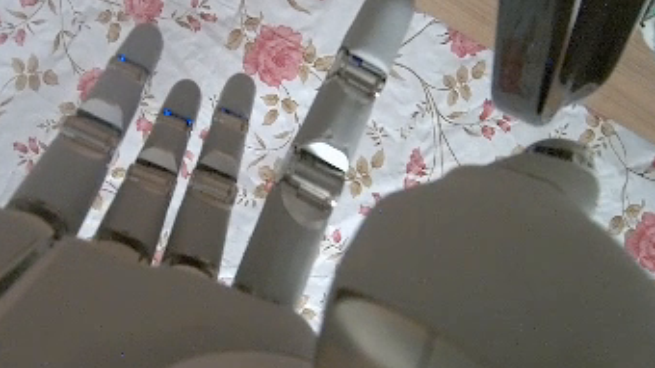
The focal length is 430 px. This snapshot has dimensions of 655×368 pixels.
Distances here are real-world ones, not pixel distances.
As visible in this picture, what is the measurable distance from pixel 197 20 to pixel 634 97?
555mm

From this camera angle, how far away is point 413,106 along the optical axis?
642 millimetres

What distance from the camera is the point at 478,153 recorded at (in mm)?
668

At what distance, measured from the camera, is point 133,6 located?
0.539m

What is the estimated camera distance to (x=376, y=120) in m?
0.631

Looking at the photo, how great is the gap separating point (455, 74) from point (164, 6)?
16.28 inches

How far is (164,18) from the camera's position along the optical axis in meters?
0.549

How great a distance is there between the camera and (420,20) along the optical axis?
634mm

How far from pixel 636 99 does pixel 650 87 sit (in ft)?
0.120

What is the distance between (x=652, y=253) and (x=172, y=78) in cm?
70.5

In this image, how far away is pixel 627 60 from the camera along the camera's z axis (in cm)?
56.1

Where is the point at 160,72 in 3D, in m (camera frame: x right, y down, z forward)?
(-0.229, -0.142, 0.549)

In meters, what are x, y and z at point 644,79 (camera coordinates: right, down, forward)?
(0.346, -0.111, 0.586)

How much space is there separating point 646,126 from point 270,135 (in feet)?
1.625

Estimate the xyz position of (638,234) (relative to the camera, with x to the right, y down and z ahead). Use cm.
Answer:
(41.5, 6.3, 72.0)

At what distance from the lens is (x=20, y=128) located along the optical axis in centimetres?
50.8

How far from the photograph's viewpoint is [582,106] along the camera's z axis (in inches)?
27.37
